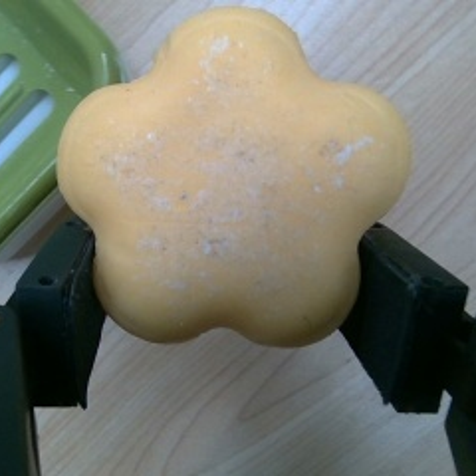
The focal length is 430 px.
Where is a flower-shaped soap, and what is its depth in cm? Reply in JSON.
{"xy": [235, 159], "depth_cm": 7.3}
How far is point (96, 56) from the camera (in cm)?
11.9
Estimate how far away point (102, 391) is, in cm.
16.6
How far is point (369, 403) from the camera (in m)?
0.155
